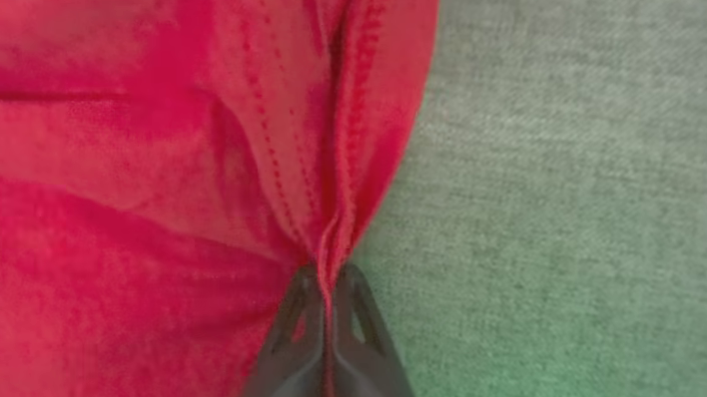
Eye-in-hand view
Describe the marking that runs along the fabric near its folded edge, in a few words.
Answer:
Dashed lines of stitching
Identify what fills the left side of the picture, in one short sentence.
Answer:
It is a piece of red fabric, possibly a garment.
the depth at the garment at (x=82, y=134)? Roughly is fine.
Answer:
About 9 cm
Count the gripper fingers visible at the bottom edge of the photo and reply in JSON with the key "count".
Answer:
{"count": 2}
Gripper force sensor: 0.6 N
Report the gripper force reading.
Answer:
0.6 N
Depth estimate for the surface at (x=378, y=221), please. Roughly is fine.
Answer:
About 9 cm
